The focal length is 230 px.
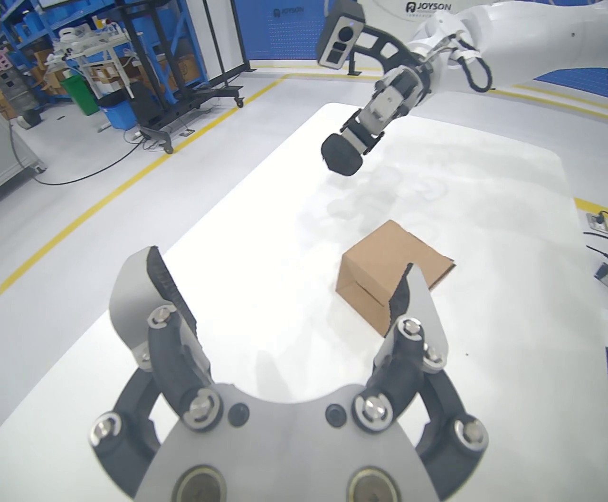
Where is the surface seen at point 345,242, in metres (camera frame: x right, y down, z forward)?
(0.084, -0.019, 0.350)

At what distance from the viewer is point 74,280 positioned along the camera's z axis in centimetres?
115.3

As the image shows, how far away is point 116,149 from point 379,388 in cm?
284.3

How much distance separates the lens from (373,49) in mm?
276

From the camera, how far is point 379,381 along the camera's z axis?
6.7 centimetres

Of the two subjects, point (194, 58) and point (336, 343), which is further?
point (194, 58)

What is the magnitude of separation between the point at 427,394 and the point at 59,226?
2.161 metres

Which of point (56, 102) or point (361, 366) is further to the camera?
point (56, 102)

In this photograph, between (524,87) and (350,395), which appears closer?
(350,395)

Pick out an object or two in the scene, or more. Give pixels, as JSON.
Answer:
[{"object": "carton", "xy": [380, 256]}]

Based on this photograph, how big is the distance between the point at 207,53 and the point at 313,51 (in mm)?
1262

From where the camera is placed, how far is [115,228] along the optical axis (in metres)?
1.369

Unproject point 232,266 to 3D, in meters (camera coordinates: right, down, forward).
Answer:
(-0.087, 0.017, 0.338)

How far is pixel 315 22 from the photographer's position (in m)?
2.371

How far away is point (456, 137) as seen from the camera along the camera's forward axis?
1.693 feet

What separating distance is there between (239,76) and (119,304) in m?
3.953

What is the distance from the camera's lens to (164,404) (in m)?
0.229

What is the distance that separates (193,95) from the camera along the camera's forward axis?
7.314 ft
